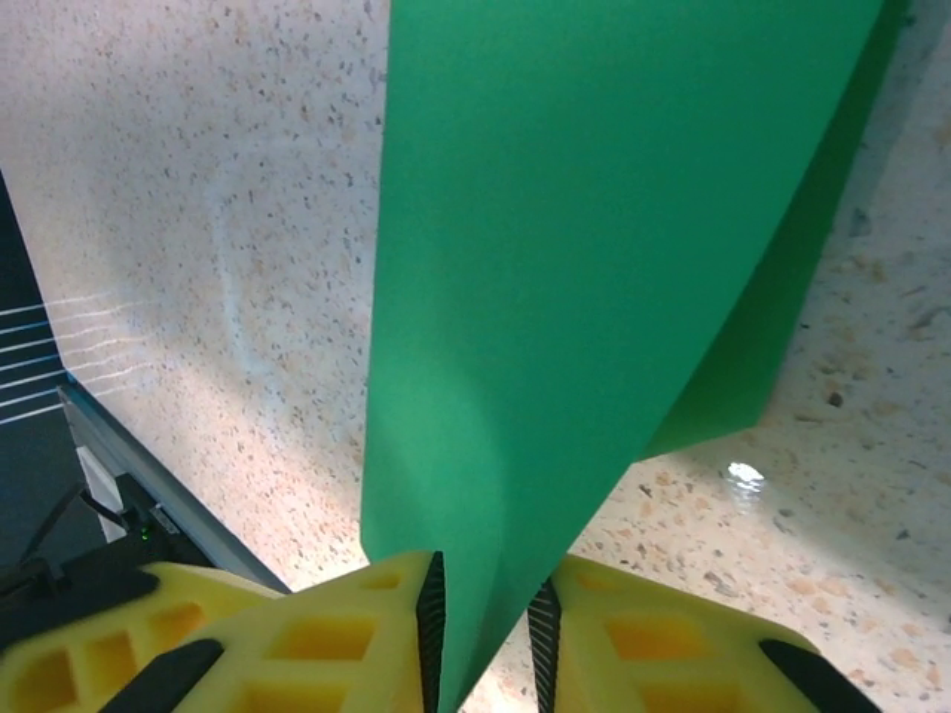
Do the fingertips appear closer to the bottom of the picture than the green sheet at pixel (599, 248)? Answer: Yes.
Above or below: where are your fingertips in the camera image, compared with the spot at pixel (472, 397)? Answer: Below.
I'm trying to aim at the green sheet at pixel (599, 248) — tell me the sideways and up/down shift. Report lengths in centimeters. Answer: 2.0 centimetres right and 4.5 centimetres up.
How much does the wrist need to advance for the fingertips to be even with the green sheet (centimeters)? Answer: 3.2 centimetres.
